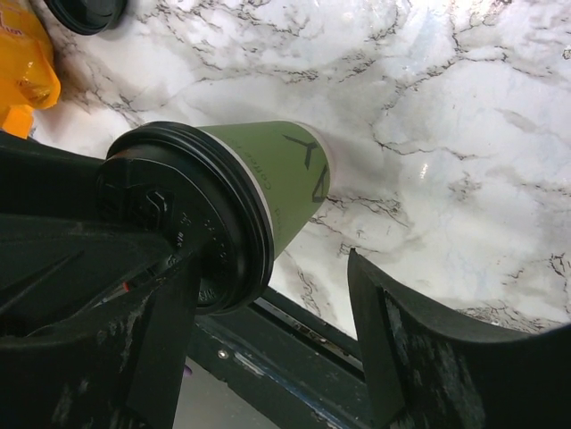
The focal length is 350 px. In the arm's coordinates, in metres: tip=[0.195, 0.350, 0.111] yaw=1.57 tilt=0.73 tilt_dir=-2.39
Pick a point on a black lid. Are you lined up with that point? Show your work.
Black lid: pixel (86, 17)
Spot straight below the gripper: (273, 262)
Gap right in the image ≈ -0.242 m
Gap up in the image ≈ 0.128 m
Image right, in the arm's axes = (cos(yaw), sin(yaw)) = (cos(1.57), sin(1.57)) = (0.001, 1.000)
Image up, in the arm's axes = (-sin(yaw), cos(yaw)) = (-1.000, 0.001)
Move = gap right × image right + gap up × image up = -0.242 × (0.001, 1.000) + 0.128 × (-1.000, 0.001) = (-0.128, -0.242) m
New position = tip + move = (0.195, 0.350) + (-0.128, -0.242) = (0.067, 0.108) m
Distance to move = √((-0.128)² + (-0.242)²) = 0.274 m
Lined up (within 0.02 m)? 0.274 ≥ 0.02, so no
